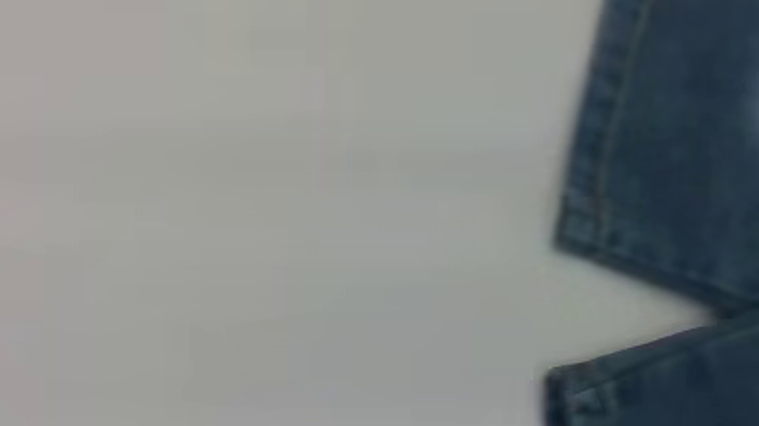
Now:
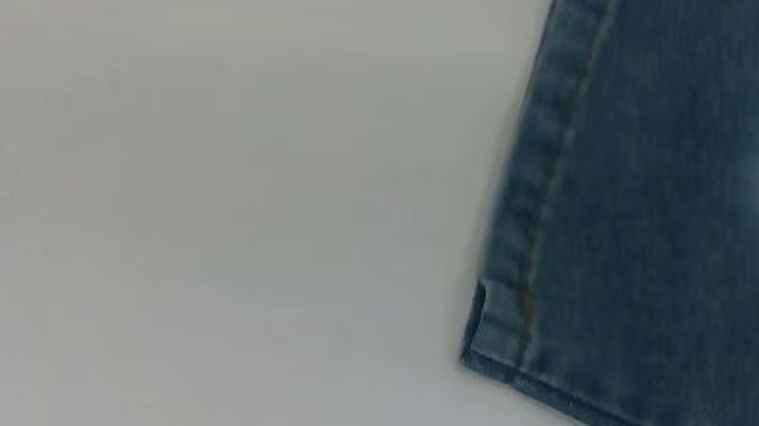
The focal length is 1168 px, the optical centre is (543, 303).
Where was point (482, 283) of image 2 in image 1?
[566, 192]
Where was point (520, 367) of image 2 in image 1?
[597, 243]
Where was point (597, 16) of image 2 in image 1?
[634, 17]
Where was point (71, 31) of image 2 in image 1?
[275, 49]
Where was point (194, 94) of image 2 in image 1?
[358, 84]
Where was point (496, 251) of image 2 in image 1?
[574, 171]
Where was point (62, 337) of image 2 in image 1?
[285, 236]
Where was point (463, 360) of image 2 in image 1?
[556, 242]
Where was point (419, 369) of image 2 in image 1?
[526, 249]
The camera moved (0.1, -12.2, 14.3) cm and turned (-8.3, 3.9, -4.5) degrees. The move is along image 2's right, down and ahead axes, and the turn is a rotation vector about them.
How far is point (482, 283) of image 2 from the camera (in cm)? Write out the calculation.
In image 1: (566, 192)
Lens distortion: small
With the camera's turn undone = (566, 192) rotated by (8.3, -3.9, 4.5) degrees = (502, 17)
Shift in y = 17 - 283 = -266 px
Pixels from centre = 17 - 303 = -286 px
Depth = (focal length × move down - pixels from centre × move ahead) / shift = (1168 × (-12.2) - (-286) × 14.3) / (-266) = (-14249.6 - (-4089.8)) / (-266) = -10159.8 / (-266) = 38.2 cm
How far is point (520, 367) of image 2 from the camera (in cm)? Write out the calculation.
In image 1: (597, 243)
Lens distortion: small
With the camera's turn undone = (597, 243) rotated by (8.3, -3.9, 4.5) degrees = (529, 73)
Shift in y = 73 - 367 = -294 px
Pixels from centre = 73 - 303 = -230 px
Depth = (focal length × move down - pixels from centre × move ahead) / shift = (1168 × (-12.2) - (-230) × 14.3) / (-294) = (-14249.6 - (-3289)) / (-294) = -10960.6 / (-294) = 37.3 cm
